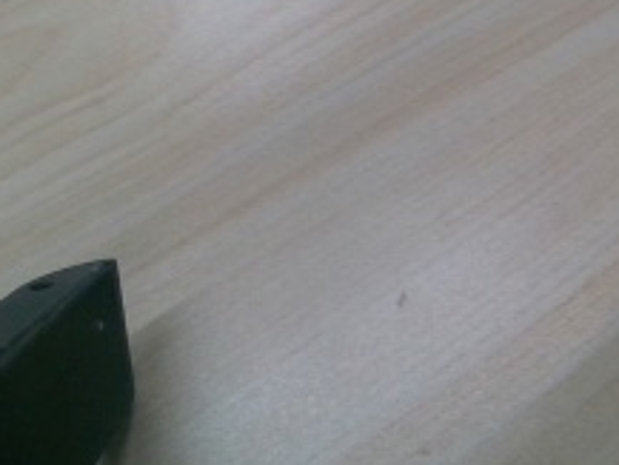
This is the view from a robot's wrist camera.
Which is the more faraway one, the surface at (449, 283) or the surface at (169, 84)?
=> the surface at (169, 84)
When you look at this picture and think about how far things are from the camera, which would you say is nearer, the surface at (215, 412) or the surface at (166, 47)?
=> the surface at (215, 412)
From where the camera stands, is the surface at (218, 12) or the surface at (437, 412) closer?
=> the surface at (437, 412)
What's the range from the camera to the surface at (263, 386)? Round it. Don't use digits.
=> ten centimetres
